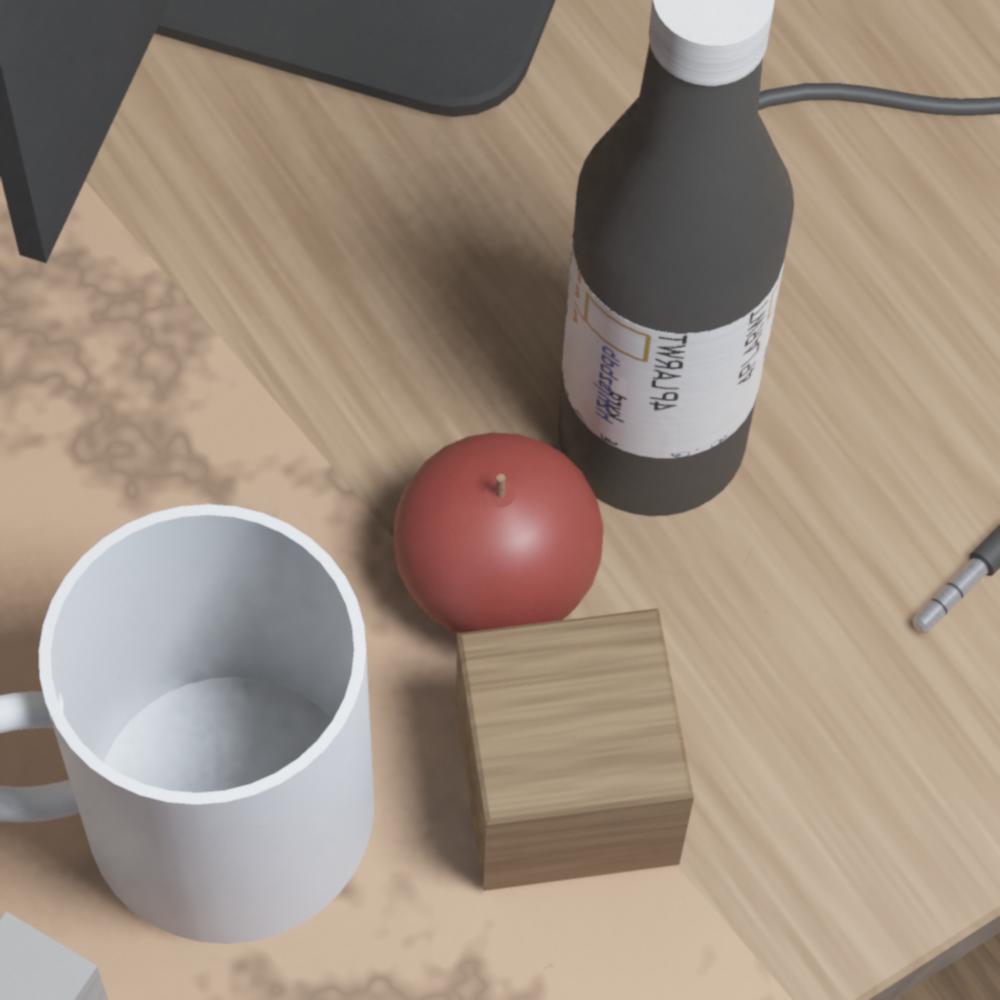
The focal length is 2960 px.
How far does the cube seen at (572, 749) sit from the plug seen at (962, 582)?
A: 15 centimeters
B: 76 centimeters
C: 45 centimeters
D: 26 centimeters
A
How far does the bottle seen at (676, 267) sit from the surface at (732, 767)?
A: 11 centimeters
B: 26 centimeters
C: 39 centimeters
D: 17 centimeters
D
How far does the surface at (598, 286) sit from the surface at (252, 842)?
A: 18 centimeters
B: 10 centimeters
A
